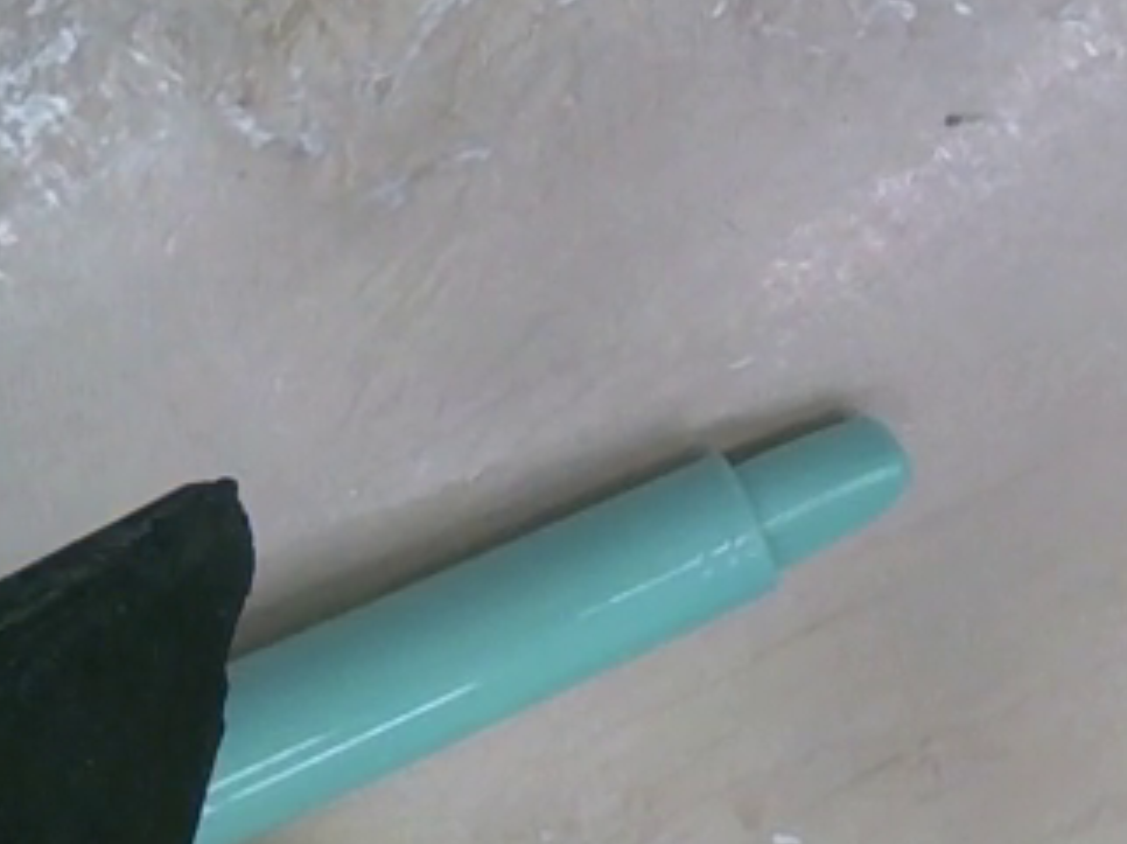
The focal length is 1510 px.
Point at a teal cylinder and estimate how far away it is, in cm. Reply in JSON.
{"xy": [579, 597], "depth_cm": 30.3}
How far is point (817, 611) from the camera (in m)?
0.352
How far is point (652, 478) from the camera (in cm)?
33.1
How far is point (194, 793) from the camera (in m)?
0.133
